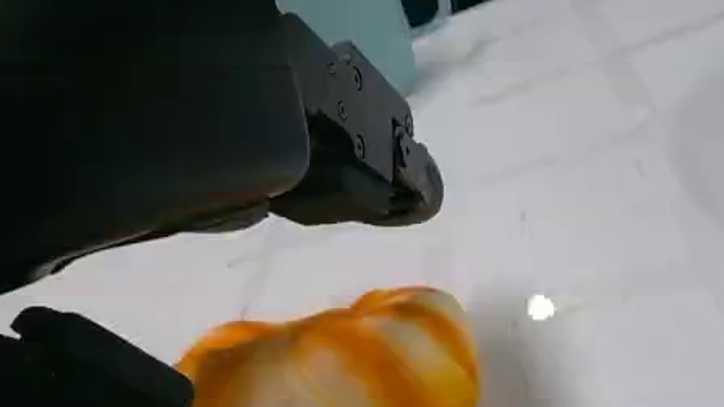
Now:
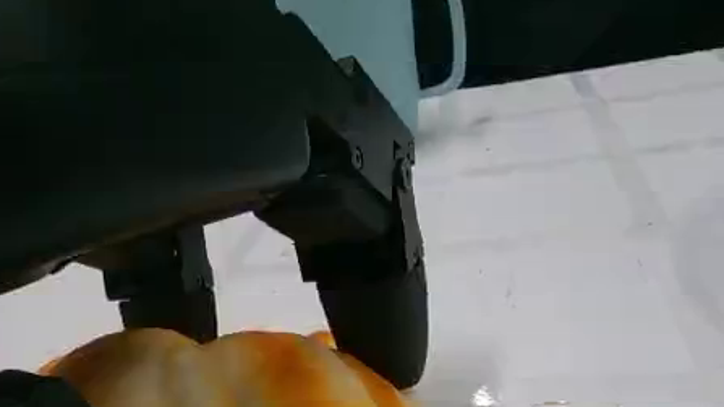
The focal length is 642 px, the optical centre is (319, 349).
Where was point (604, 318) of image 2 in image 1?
[611, 224]
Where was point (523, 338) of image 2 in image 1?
[542, 255]
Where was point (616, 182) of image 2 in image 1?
[612, 85]
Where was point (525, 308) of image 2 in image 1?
[540, 228]
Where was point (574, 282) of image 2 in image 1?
[581, 195]
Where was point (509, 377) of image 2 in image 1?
[533, 293]
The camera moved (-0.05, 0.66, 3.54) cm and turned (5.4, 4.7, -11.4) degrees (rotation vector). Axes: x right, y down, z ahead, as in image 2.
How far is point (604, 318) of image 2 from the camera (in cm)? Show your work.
Same point in image 1: (611, 224)
Lens distortion: small
Corrected for the turn = (611, 224) rotated by (-5.4, -4.7, 11.4) degrees = (560, 341)
Parallax in x = 560 − 604 = -44 px
Pixels from centre = 560 − 319 = 241 px
Depth = (focal length × move right − pixels from centre × move ahead) ÷ parallax = (642 × (-0.05) − 241 × 3.54) ÷ (-44) = (-32.1 − 853.14) ÷ (-44) = -885.24 ÷ (-44) = 20.1 cm
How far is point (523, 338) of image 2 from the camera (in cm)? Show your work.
Same point in image 1: (542, 255)
Lens distortion: small
Corrected for the turn = (542, 255) rotated by (-5.4, -4.7, 11.4) degrees = (491, 357)
Parallax in x = 491 − 523 = -32 px
Pixels from centre = 491 − 319 = 172 px
Depth = (focal length × move right − pixels from centre × move ahead) ÷ parallax = (642 × (-0.05) − 172 × 3.54) ÷ (-32) = (-32.1 − 608.88) ÷ (-32) = -640.98 ÷ (-32) = 20.0 cm
